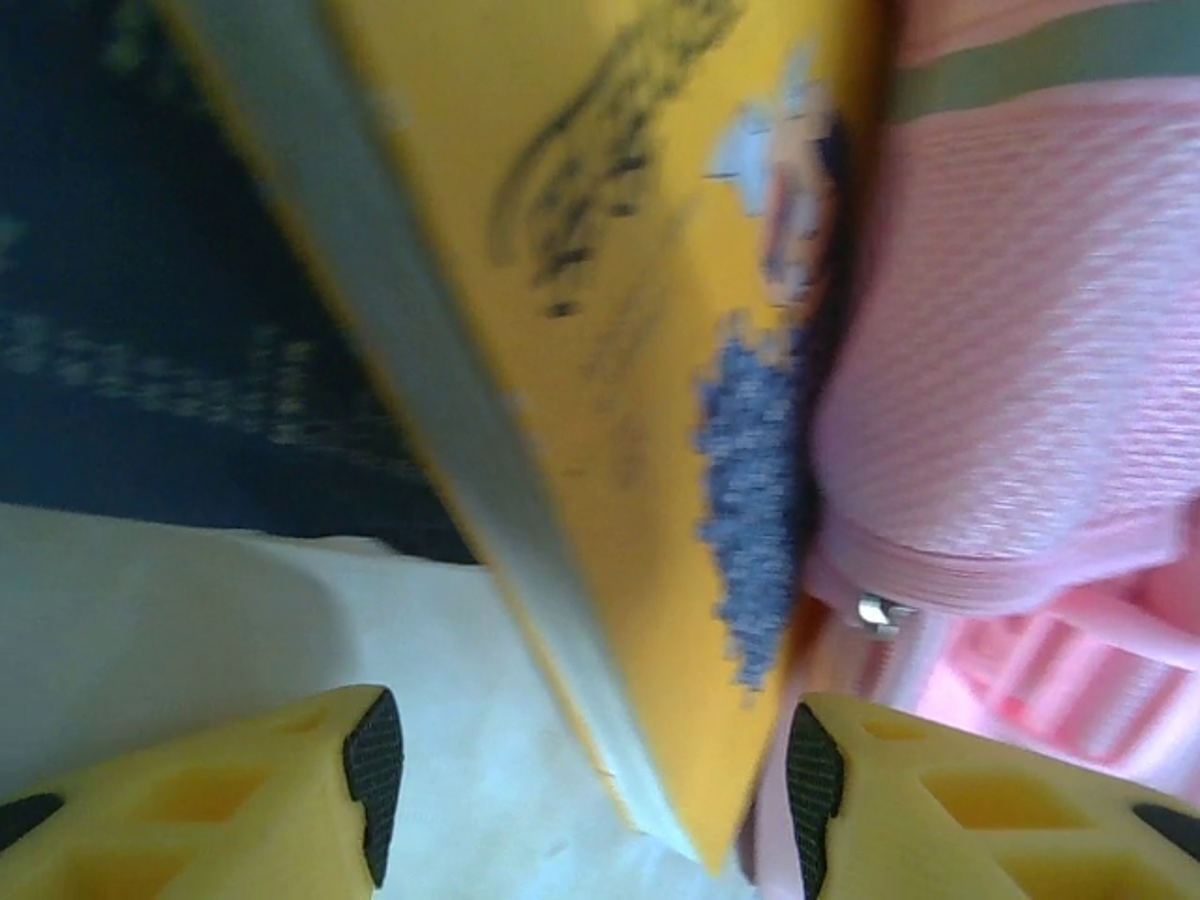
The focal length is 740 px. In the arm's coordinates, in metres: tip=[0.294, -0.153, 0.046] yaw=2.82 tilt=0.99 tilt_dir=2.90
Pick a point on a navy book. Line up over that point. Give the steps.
Navy book: at (134, 284)
Going straight down, the gripper lands at: (424, 633)
Gap right in the image ~ -0.032 m
Gap up in the image ~ 0.058 m
Image right, in the arm's axes = (cos(yaw), sin(yaw)) = (cos(2.82), sin(2.82)) = (-0.949, 0.316)
Image up, in the arm's axes = (-sin(yaw), cos(yaw)) = (-0.316, -0.949)
Move = gap right * image right + gap up * image up = -0.032 * (-0.949, 0.316) + 0.058 * (-0.316, -0.949) = (0.012, -0.065) m
New position = tip + move = (0.294, -0.153) + (0.012, -0.065) = (0.306, -0.218) m
Length of the move = sqrt(0.012**2 + (-0.065)**2) = 0.066 m
Lined up to begin with (within 0.02 m)? 0.066 >= 0.02, so no
